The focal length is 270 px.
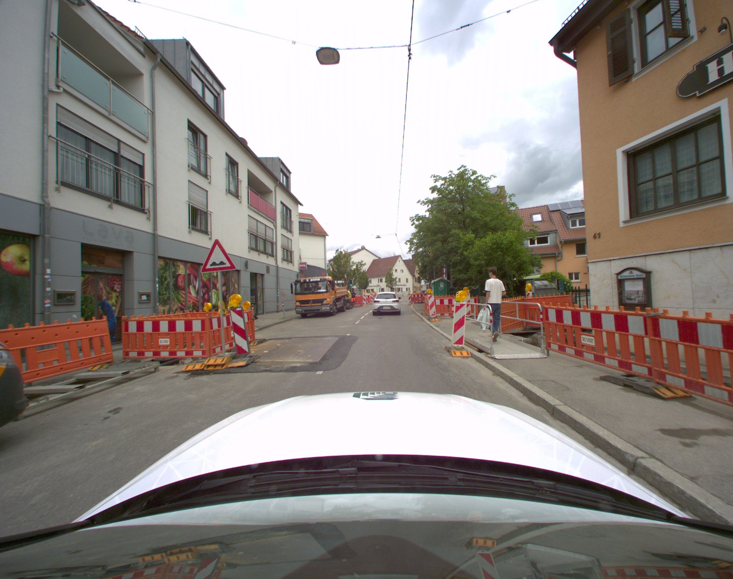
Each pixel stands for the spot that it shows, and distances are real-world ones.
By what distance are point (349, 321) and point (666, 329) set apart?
11386 mm

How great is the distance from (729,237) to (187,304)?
15.8 meters

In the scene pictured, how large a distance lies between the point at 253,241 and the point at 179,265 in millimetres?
6732

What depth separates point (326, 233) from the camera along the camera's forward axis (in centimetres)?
4252

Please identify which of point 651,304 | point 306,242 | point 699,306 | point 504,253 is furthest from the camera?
point 306,242

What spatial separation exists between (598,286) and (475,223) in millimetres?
11278

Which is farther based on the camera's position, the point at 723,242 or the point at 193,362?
the point at 193,362

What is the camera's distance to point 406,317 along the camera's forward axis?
49.8 ft

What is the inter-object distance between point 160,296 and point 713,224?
595 inches

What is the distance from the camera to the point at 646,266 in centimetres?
533

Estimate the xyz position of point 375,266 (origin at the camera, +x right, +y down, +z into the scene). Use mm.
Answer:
(1082, -6011, 76754)

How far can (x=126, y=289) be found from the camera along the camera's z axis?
9.40 metres

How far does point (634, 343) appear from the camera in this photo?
545cm

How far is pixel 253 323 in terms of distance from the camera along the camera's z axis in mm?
8512

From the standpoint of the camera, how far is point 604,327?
4340mm

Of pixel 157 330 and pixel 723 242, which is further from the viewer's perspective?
pixel 157 330

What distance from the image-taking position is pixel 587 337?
22.0ft

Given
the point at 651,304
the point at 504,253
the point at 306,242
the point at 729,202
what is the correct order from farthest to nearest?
the point at 306,242 > the point at 504,253 > the point at 651,304 > the point at 729,202

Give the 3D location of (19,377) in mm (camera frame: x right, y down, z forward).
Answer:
(-3776, 945, 2945)

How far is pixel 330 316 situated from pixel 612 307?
45.0 feet

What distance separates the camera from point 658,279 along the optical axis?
5.16 m

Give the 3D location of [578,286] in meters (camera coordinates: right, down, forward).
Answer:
(5.30, -0.04, 7.02)

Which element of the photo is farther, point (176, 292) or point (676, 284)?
point (176, 292)
